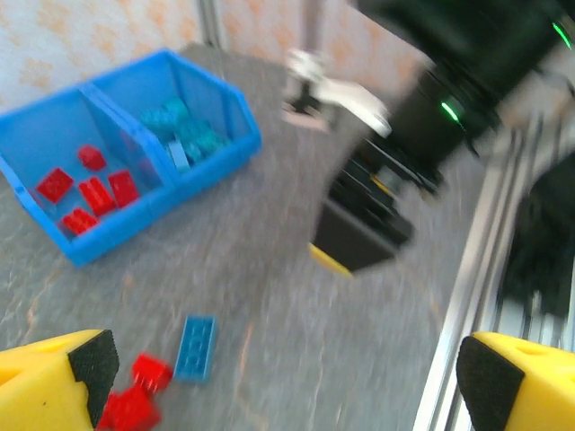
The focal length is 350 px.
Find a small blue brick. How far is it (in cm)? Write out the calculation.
Pixel: (192, 368)
Endpoints: (191, 382), (200, 316)
Size in the image = sqrt((200 - 191)^2 + (382 - 316)^2) = 67 px
Physical size: about 6.7 cm
Depth = focal length * physical size / size in the image = 350 * 6.7 / 67 = 35.0 cm
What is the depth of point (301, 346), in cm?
38.6
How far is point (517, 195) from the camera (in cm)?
51.8
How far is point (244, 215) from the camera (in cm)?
50.5
